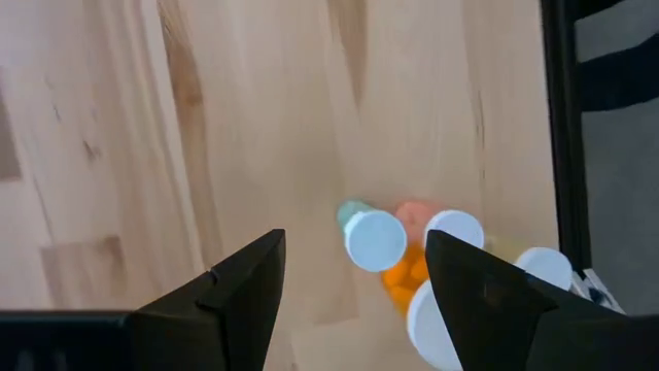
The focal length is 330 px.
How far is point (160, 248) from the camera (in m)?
0.197
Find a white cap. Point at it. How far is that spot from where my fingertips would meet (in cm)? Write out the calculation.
Where the fingertips would meet: pixel (362, 246), depth ~ 11.0 cm
White cap: pixel (376, 236), depth ~ 15.7 cm
Forward = object depth - fingertip depth = 15.7 - 11.0 = 4.7 cm
Right of the fingertips ~ 1.1 cm
Down from the fingertips ~ 0.4 cm
Distance = sqrt(forward**2 + right**2 + down**2) = sqrt(4.7**2 + 1.1**2 + 0.4**2) = 4.8 cm
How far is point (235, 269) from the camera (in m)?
0.075
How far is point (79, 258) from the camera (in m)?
0.192
